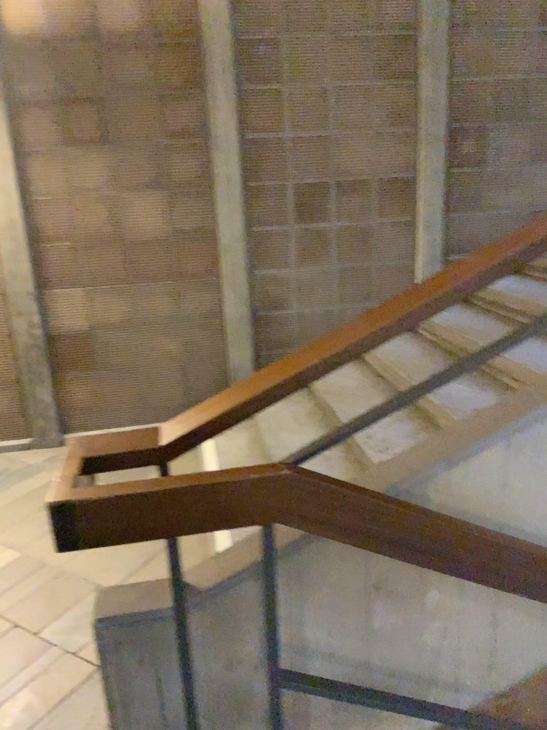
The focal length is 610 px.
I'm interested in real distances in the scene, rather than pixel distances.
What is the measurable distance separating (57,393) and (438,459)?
2719 mm

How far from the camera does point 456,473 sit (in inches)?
58.9

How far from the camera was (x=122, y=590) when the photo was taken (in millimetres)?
1598

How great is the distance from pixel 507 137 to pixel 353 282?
1.24m

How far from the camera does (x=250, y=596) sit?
4.75 ft

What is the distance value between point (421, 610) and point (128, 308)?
2.52 metres

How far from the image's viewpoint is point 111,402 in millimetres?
3684

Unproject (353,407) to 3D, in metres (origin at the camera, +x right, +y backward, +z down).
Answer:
(0.38, -2.86, 0.24)

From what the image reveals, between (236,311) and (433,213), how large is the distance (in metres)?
1.32

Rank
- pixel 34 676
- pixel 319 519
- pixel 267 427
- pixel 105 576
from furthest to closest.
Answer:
pixel 267 427, pixel 105 576, pixel 34 676, pixel 319 519

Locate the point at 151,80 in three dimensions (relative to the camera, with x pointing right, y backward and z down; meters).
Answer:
(-0.65, -3.24, -1.48)

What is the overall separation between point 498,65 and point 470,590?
10.2 feet

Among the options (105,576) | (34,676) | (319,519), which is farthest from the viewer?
(105,576)

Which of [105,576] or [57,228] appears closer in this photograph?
[105,576]

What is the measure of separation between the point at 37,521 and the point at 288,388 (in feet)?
6.53

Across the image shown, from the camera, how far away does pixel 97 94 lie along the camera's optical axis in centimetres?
322

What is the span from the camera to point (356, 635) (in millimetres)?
1601

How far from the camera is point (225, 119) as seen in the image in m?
3.34

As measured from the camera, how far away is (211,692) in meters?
1.56

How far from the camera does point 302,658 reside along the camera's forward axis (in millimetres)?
1553

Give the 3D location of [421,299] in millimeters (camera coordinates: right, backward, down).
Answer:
(334, -1354, -129)

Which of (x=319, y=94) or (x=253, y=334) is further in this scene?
(x=253, y=334)

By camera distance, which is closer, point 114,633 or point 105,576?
point 114,633
